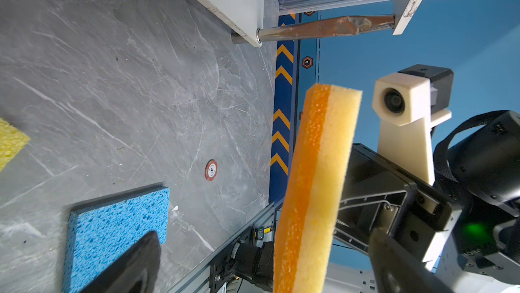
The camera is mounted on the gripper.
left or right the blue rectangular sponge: Left.
